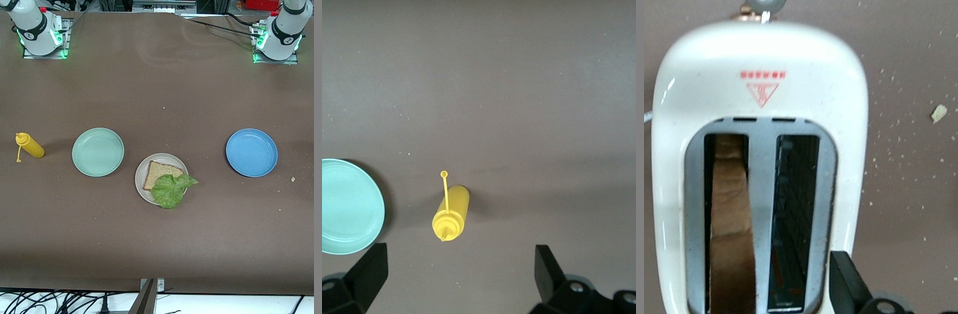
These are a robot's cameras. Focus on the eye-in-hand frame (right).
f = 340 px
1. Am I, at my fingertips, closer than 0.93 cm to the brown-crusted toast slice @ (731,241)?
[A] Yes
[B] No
[B] No
